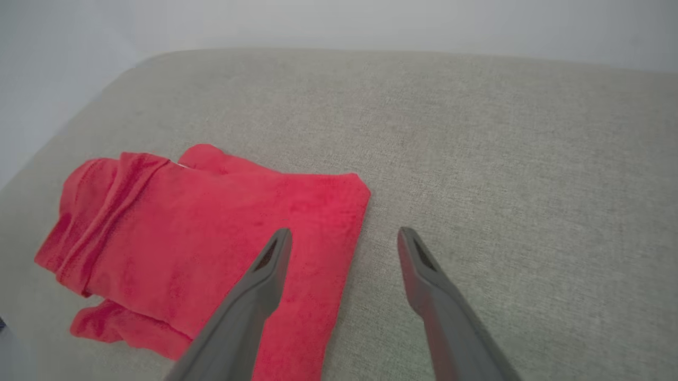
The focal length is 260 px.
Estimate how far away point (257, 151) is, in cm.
26.6
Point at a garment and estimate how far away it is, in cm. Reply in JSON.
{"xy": [201, 244], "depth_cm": 17.0}
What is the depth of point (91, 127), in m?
0.41
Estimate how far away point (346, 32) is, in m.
0.51
